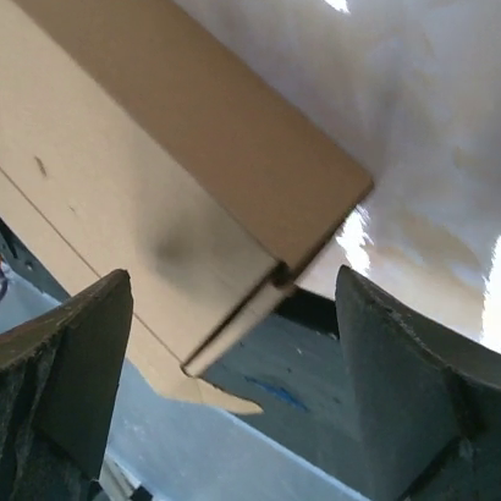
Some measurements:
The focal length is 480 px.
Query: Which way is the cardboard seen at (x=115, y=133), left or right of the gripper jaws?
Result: Left
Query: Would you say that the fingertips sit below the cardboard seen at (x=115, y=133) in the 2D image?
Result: Yes
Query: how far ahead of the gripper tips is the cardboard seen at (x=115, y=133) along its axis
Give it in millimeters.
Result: About 22 mm
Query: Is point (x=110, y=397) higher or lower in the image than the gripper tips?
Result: Lower
